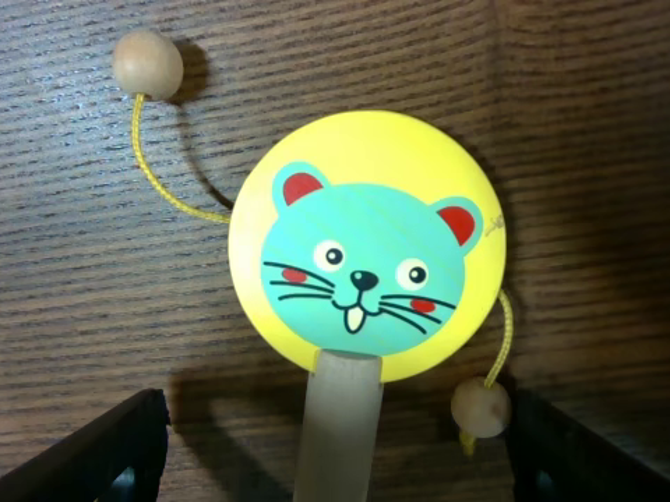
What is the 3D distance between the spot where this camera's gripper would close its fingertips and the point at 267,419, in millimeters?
18

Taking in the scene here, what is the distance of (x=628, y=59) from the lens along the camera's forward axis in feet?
0.266

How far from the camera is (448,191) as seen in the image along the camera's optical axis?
8.0cm

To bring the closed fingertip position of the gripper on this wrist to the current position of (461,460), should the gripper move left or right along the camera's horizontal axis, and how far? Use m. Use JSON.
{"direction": "right", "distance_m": 0.028}

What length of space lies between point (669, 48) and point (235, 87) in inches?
3.16

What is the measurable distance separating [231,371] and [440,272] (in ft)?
0.170

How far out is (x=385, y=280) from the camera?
83mm

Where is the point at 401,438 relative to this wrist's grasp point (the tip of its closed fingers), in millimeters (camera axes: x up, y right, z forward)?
(-8, 15, 6)

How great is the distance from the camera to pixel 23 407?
4.24 inches

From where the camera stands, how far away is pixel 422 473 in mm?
103

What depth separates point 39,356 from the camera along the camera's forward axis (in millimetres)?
105

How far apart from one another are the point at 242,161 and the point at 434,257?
0.139 ft

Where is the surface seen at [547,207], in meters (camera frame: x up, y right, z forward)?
(0.009, 0.042, 0.088)

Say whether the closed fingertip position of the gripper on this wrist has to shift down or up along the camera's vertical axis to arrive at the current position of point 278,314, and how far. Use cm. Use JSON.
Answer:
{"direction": "up", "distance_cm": 2.2}

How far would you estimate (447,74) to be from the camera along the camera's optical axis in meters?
0.085

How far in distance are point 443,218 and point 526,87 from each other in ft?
0.098

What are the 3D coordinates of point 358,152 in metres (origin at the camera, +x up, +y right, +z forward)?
(0.017, 0.004, 0.080)

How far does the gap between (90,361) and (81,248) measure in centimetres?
2.7

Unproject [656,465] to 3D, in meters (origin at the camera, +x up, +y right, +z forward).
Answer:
(-0.047, 0.071, 0.098)

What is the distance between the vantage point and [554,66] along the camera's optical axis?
83 millimetres

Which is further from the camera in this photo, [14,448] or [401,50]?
[14,448]

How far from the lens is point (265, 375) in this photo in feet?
0.330

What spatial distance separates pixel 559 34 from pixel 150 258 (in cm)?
9.2

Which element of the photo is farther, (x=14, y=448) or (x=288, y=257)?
(x=14, y=448)
